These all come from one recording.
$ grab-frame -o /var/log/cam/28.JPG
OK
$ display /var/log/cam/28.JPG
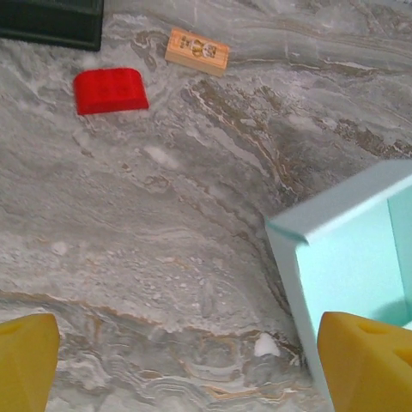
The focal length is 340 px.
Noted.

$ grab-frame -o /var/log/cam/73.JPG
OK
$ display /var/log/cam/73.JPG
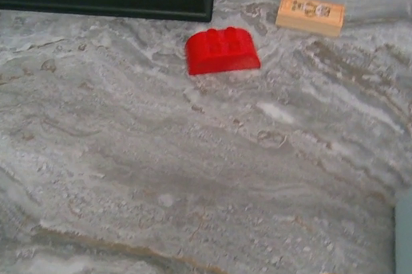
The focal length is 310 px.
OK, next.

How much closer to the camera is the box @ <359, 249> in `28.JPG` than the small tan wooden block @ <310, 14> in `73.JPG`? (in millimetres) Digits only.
41
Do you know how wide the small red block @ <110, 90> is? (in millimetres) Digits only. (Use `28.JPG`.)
37
